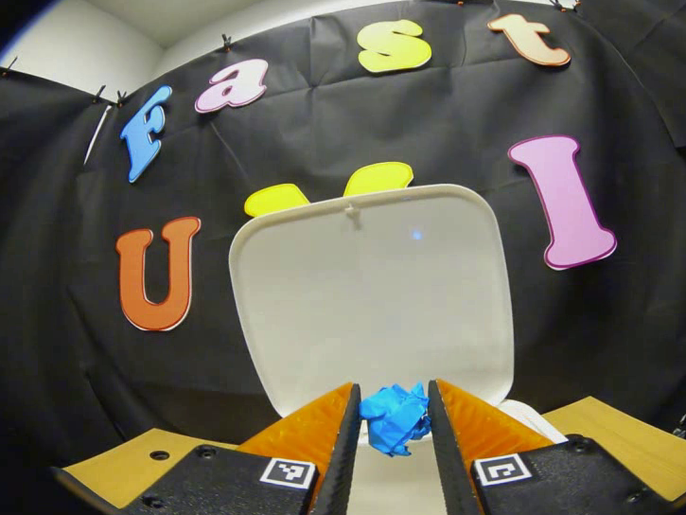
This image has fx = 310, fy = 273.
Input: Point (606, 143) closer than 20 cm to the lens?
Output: No
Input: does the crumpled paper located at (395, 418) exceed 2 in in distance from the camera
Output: Yes
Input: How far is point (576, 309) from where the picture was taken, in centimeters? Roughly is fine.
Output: Approximately 43 cm.
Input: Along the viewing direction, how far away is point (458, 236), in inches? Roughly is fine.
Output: Somewhere near 7 in.
